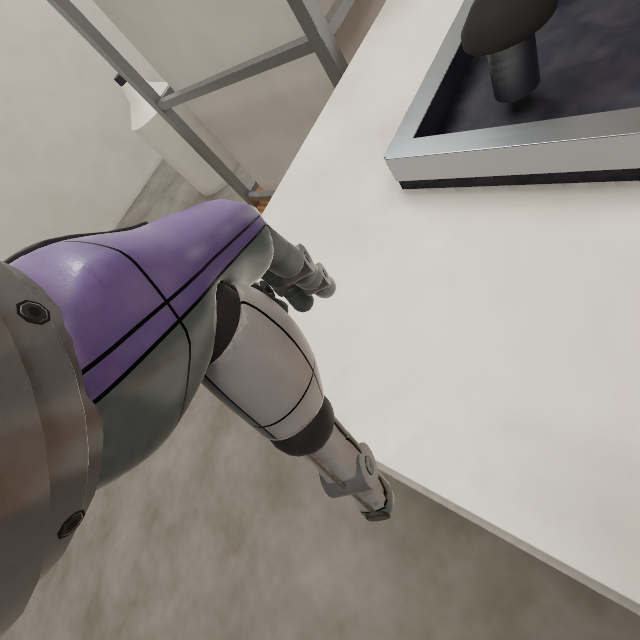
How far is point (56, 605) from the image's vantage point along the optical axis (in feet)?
5.741

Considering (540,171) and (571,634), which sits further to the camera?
(571,634)

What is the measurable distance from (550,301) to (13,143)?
13.864 ft

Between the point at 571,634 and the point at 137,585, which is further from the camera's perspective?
the point at 137,585

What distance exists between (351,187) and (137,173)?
3.955m

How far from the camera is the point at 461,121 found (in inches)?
23.58

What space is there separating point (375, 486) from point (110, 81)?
182.25 inches

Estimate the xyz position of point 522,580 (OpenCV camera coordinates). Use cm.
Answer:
(50.7, 65.3, 91.0)

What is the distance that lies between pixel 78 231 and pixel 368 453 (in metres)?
4.303

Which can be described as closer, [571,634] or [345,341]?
[345,341]

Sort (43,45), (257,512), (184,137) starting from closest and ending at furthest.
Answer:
(257,512) → (184,137) → (43,45)

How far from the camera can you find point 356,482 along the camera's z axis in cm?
12.7

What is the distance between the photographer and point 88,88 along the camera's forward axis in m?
3.415

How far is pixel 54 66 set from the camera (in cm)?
320.8

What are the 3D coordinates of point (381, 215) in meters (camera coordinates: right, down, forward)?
(0.108, -0.183, 0.636)

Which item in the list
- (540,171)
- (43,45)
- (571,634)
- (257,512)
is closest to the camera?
(540,171)

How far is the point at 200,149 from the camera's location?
1877 mm

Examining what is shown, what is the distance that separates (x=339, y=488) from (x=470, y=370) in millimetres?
350

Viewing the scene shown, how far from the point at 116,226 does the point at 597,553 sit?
440.6 cm

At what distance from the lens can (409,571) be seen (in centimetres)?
104.6

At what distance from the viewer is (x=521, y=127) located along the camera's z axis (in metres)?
0.463

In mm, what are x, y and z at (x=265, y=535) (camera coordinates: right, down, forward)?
(-200, 792, 1335)

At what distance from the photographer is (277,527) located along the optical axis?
4.345 feet
